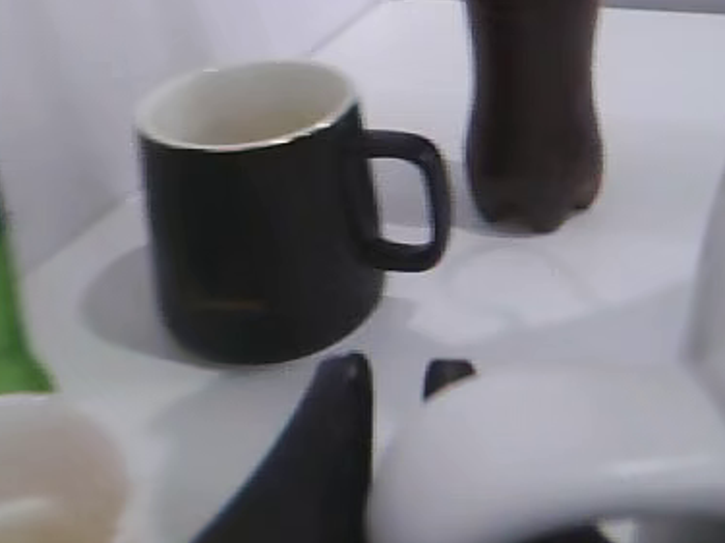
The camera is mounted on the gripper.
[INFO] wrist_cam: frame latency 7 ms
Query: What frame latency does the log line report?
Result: 7 ms
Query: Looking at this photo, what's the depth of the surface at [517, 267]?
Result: 39.0 cm
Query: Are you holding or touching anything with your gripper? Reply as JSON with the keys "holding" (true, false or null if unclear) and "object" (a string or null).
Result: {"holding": false, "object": null}
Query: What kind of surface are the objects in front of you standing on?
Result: A smooth white surface
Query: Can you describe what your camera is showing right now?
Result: I see a dark mug with a pale inside standing on a white surface, with the lower part of a dark brown bottle behind it. Something green and a pale, rounded object are partly in view at the left edge. My dark gripper tips and a blurry white rounded shape are in the foreground.
